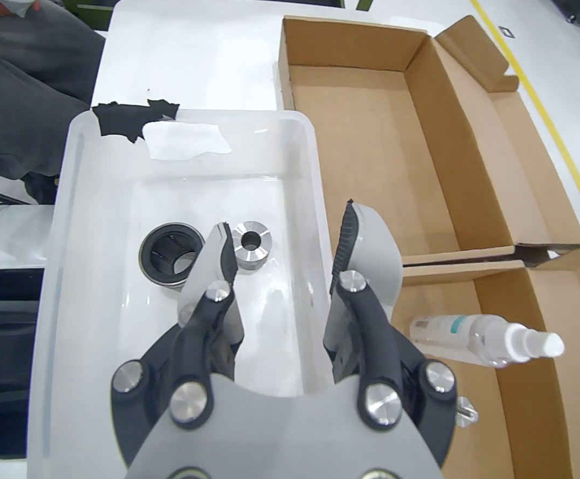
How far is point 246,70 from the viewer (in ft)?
1.17

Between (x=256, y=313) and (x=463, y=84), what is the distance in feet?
1.36

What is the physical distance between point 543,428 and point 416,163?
32.3 cm

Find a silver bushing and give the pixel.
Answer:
(251, 245)

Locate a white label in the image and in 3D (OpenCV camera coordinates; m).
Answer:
(185, 142), at (-0.100, -0.092, 0.241)

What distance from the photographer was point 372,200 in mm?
321

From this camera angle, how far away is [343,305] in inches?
3.39

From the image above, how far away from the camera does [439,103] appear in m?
0.33

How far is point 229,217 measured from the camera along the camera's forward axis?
0.29m

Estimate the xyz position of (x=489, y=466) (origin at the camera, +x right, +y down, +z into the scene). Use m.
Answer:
(0.210, 0.240, 0.254)

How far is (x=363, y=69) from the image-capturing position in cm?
38.0

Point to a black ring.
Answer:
(168, 255)

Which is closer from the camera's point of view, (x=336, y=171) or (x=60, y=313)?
(x=60, y=313)

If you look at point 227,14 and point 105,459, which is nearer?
point 105,459

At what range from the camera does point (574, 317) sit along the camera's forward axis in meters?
0.28

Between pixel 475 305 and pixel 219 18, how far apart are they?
21.48 inches

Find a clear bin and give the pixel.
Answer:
(137,191)

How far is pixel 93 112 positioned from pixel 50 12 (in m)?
0.48

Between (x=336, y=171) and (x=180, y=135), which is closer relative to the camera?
(x=180, y=135)

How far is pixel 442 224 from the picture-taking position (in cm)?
32.3

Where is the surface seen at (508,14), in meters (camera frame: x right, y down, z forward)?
(1.722, -1.767, 1.707)
